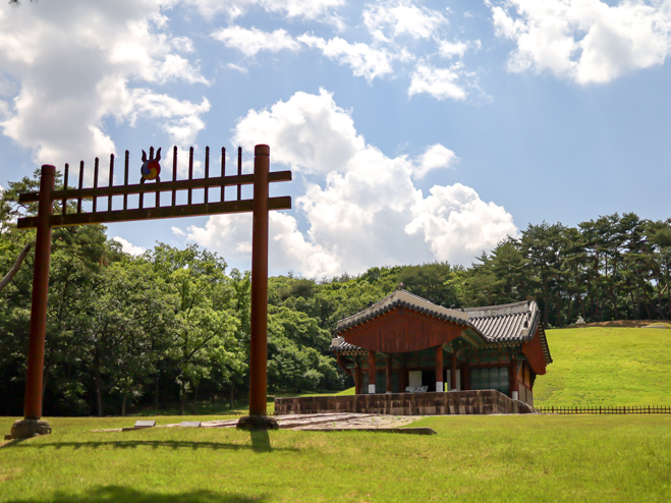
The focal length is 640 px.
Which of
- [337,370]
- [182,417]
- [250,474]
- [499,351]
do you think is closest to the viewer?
[250,474]

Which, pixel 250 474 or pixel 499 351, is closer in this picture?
pixel 250 474

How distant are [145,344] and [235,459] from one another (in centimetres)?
2928

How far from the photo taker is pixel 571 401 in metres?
46.1

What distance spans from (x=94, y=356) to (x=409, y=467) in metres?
31.0

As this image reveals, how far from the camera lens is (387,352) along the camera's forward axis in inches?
1085

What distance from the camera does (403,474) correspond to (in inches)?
371

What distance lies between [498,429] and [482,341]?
15.3 meters

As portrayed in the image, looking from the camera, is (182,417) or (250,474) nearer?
(250,474)

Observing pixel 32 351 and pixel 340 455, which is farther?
pixel 32 351

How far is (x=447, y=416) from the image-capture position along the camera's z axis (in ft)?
62.0

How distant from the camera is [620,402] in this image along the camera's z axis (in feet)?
148

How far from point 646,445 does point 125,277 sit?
33520mm

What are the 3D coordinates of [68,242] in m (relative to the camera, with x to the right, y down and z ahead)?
(-12.77, -0.41, 30.76)

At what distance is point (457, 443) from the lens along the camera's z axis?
476 inches

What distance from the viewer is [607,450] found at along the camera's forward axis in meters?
11.1

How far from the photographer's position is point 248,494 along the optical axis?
8.14m

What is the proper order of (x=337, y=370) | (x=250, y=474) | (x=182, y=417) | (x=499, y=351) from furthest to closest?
1. (x=337, y=370)
2. (x=499, y=351)
3. (x=182, y=417)
4. (x=250, y=474)

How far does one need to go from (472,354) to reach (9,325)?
23403 millimetres

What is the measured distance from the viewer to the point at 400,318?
2741 cm

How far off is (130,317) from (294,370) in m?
23.4

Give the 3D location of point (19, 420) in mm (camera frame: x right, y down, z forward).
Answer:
(-7084, 3788, 14426)

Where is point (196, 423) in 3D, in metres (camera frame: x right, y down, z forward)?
(-3.61, 4.45, 16.56)
